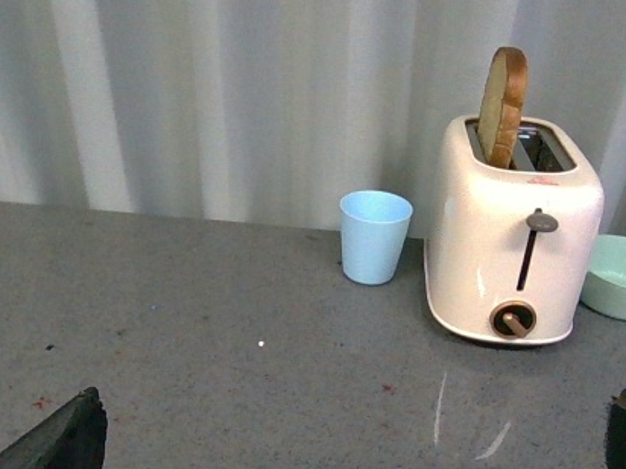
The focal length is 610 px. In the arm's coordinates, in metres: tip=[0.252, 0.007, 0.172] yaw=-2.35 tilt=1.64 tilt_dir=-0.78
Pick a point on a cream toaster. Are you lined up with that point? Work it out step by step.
Cream toaster: pixel (515, 237)
Going straight down, the gripper lands: below the image
Offset right in the image ~ 0.173 m
Offset up in the image ~ 0.381 m
Image right, in the arm's axes = (cos(yaw), sin(yaw)) = (cos(-2.35), sin(-2.35)) = (-0.703, -0.711)
Image up, in the arm's axes = (-sin(yaw), cos(yaw)) = (0.711, -0.703)
Move = offset right * image right + offset up * image up = 0.173 * (-0.703, -0.711) + 0.381 * (0.711, -0.703) = (0.149, -0.391) m
New position = tip + move = (0.252, 0.007) + (0.149, -0.391) = (0.401, -0.384) m
Distance to move = sqrt(0.149**2 + (-0.391)**2) = 0.418 m
Lined up (within 0.02 m)? 0.418 >= 0.02, so no
